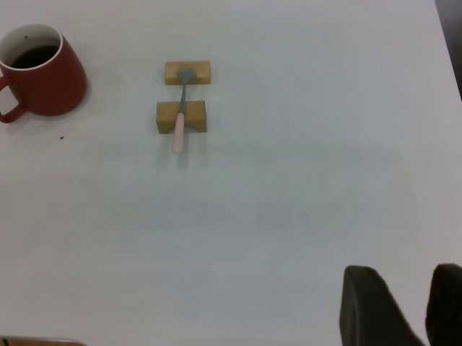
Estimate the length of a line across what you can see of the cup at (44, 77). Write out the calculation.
Real span ≈ 11.4 cm
Endpoints: (44, 24), (44, 115)
Apparent span = 115 - 24 = 91 px
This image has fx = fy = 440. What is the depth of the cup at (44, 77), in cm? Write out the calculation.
Distance from the camera = focal length × real span / apparent span = 440 × 11.4 / 91 = 55.1 cm
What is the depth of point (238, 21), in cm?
67.5
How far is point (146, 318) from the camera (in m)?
0.460
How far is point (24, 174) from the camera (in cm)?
54.4
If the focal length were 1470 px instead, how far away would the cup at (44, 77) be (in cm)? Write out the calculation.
Distance from the camera = focal length × real span / apparent span = 1470 × 11.4 / 91 = 184.2 cm
